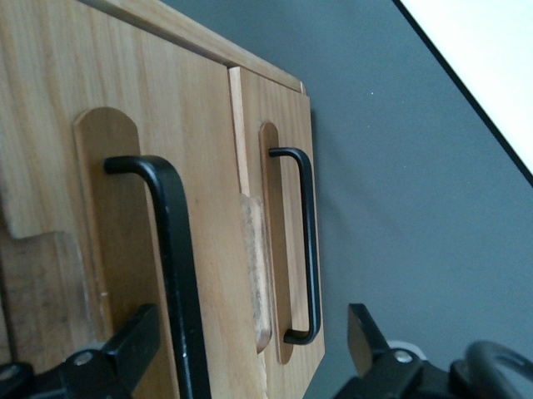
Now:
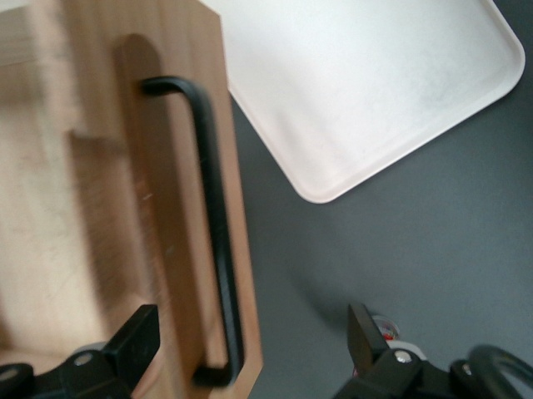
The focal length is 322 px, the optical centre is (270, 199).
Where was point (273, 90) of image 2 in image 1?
out of view
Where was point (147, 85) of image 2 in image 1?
moved
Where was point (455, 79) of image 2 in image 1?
out of view
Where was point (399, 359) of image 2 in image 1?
on the gripper
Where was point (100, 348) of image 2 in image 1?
on the gripper
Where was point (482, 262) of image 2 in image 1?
out of view
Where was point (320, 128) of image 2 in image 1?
out of view
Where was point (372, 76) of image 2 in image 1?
out of view
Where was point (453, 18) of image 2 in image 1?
out of view
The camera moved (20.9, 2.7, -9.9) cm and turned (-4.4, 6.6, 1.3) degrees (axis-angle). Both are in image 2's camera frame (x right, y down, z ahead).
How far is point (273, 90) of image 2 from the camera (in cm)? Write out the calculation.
Same point in image 1: out of view, so can't triangulate
Depth by eye ≈ 39.5 cm
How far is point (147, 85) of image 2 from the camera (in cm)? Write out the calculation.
Same point in image 1: it moved, so can't triangulate
Depth by eye ≈ 16.7 cm
